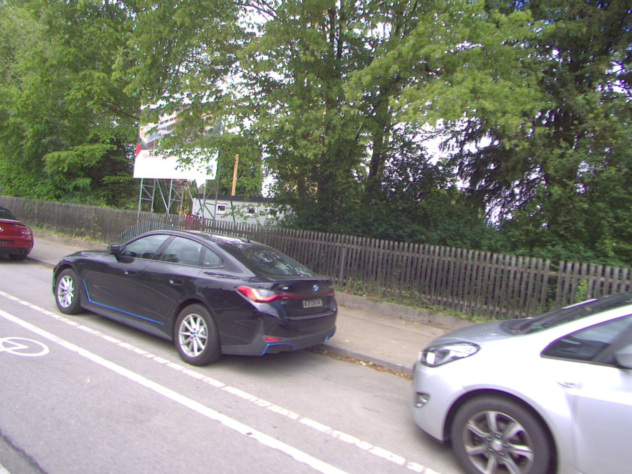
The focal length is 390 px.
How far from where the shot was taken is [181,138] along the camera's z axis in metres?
9.60

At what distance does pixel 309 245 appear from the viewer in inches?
391

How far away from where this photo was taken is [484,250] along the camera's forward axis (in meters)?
7.28

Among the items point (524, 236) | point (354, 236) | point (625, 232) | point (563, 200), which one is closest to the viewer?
point (625, 232)

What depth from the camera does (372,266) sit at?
28.3 ft

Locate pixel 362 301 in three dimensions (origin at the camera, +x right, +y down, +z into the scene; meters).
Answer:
(0.99, 1.31, 8.16)

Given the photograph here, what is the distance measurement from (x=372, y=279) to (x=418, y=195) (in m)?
2.42

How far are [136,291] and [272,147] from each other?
501 centimetres

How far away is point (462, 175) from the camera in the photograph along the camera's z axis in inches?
404

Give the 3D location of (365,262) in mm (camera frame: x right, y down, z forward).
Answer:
(1137, 556, 8891)

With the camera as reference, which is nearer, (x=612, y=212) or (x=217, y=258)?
(x=217, y=258)

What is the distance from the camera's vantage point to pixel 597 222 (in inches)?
287

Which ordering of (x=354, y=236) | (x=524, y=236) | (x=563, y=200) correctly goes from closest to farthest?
(x=563, y=200) < (x=524, y=236) < (x=354, y=236)

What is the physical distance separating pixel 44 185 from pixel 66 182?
1532mm

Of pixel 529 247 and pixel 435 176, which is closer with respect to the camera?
pixel 529 247

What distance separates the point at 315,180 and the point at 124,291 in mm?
6101

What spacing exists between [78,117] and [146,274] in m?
17.3

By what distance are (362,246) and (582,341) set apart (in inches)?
251

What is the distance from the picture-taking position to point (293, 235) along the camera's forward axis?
9.45 m

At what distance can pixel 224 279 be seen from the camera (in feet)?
14.4

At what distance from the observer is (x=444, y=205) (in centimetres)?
877

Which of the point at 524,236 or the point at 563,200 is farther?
the point at 524,236

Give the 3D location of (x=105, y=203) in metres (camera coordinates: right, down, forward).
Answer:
(-8.93, -1.36, 16.95)
